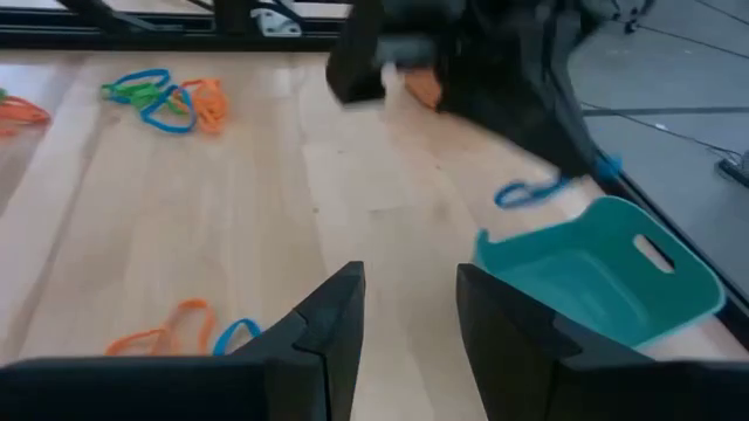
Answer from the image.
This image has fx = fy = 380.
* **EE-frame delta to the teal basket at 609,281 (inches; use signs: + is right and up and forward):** 7.0, -4.2, 6.8
